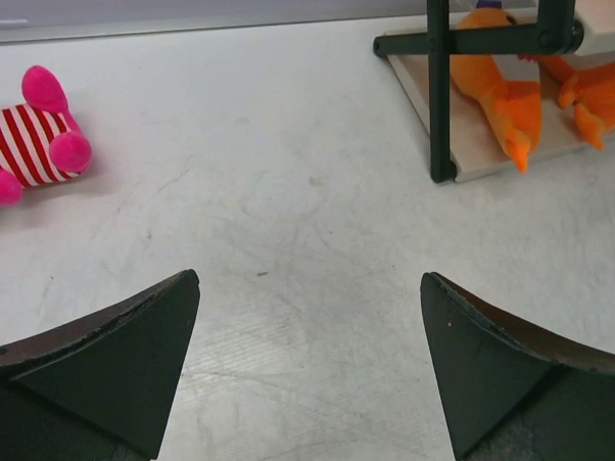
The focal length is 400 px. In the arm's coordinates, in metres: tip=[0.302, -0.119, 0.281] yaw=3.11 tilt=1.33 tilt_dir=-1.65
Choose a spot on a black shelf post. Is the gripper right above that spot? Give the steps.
Black shelf post: at (555, 34)
Spot straight below the gripper: (270, 367)
Offset right in the picture ~ 0.193 m
Offset up in the picture ~ 0.230 m
Picture right, in the arm's axes = (cos(yaw), sin(yaw)) = (cos(3.11), sin(3.11)) = (-1.000, 0.032)
Picture up, in the arm's axes = (-sin(yaw), cos(yaw)) = (-0.032, -1.000)
Move = offset right * picture right + offset up * picture up = 0.193 * (-1.000, 0.032) + 0.230 * (-0.032, -1.000) = (-0.200, -0.224) m
Target = tip + move = (0.302, -0.119) + (-0.200, -0.224) = (0.102, -0.343) m
Length of the move = sqrt((-0.200)**2 + (-0.224)**2) = 0.300 m
Lined up (within 0.02 m)? 0.300 >= 0.02, so no
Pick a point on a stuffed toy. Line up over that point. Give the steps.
Stuffed toy: at (44, 146)
Spot straight below the gripper: (270, 367)
Offset right in the picture ~ -0.228 m
Offset up in the picture ~ 0.180 m
Picture right, in the arm's axes = (cos(yaw), sin(yaw)) = (cos(3.11), sin(3.11)) = (-1.000, 0.032)
Picture up, in the arm's axes = (-sin(yaw), cos(yaw)) = (-0.032, -1.000)
Move = offset right * picture right + offset up * picture up = -0.228 * (-1.000, 0.032) + 0.180 * (-0.032, -1.000) = (0.222, -0.187) m
Target = tip + move = (0.302, -0.119) + (0.222, -0.187) = (0.524, -0.306) m
Length of the move = sqrt(0.222**2 + (-0.187)**2) = 0.290 m
Lined up already (within 0.02 m)? 0.290 >= 0.02, so no
